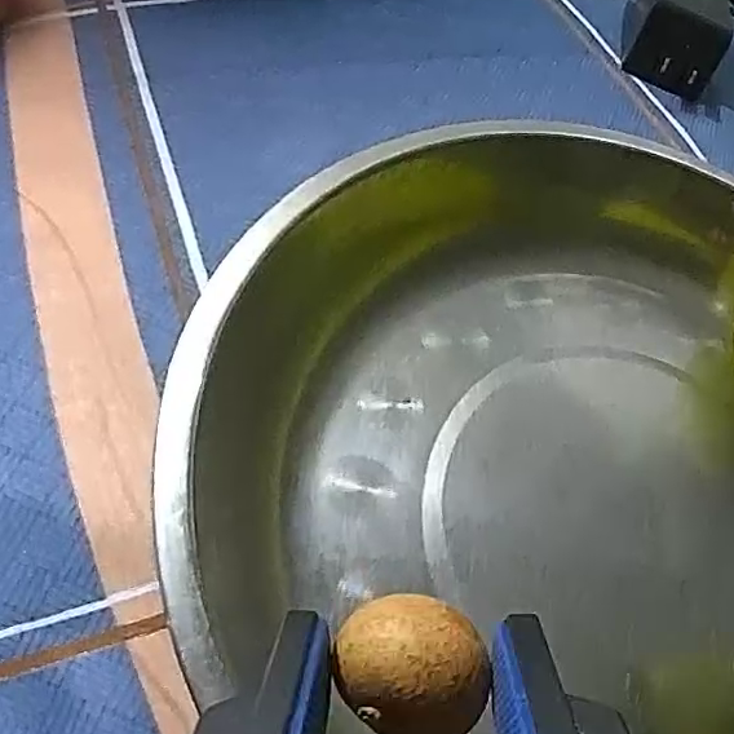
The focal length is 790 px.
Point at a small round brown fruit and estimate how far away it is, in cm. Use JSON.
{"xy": [405, 655], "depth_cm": 11.5}
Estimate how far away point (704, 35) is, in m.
0.29
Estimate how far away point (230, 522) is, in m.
0.16
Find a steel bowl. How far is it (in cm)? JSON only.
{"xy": [455, 375], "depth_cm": 21.2}
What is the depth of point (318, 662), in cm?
10.8
